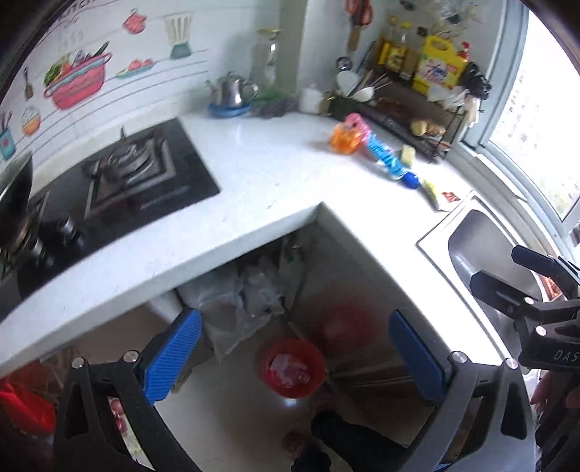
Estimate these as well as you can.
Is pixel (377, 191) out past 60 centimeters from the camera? no
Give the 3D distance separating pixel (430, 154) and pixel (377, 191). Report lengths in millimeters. approximately 305 millimeters
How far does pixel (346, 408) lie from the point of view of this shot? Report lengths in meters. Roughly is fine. approximately 0.76 meters
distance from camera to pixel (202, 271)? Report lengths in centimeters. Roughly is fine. approximately 30 centimeters
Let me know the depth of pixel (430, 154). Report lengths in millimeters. approximately 512 millimeters
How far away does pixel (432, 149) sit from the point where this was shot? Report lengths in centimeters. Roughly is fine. approximately 50 centimeters
